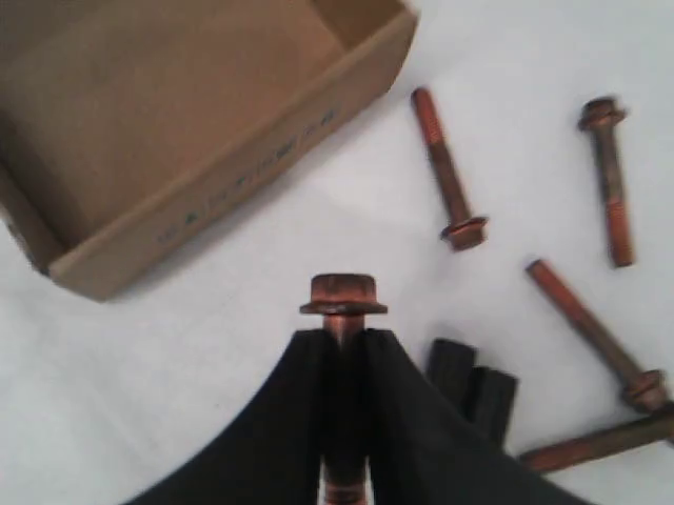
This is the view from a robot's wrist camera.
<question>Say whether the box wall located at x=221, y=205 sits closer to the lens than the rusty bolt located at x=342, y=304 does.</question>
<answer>no</answer>
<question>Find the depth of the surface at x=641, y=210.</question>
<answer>16 centimetres</answer>
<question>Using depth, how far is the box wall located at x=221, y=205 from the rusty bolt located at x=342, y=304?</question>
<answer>7 centimetres</answer>
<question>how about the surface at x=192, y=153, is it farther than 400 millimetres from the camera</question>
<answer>no</answer>
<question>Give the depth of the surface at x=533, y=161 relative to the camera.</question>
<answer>16 centimetres</answer>
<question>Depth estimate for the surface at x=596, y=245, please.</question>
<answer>16 centimetres</answer>
